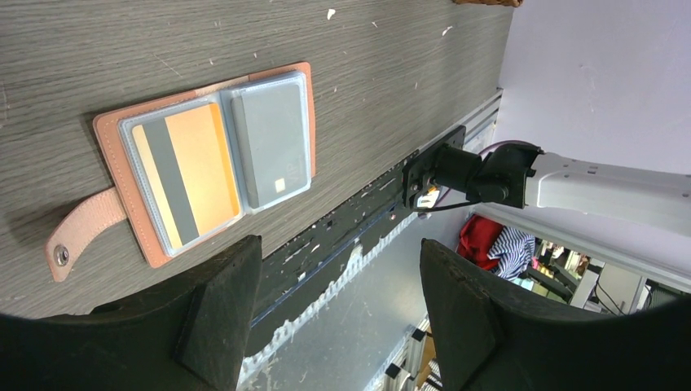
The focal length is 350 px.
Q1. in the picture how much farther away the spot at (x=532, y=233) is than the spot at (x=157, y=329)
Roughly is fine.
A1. 0.77 meters

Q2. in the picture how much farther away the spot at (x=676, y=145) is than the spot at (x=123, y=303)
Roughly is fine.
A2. 0.52 meters

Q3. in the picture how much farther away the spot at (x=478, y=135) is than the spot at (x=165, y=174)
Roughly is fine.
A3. 0.50 meters

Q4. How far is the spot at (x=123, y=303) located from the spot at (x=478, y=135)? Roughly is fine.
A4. 0.73 meters

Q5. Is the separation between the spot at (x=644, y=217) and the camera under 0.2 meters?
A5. no

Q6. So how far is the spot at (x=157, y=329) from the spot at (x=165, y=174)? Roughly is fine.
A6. 0.16 meters

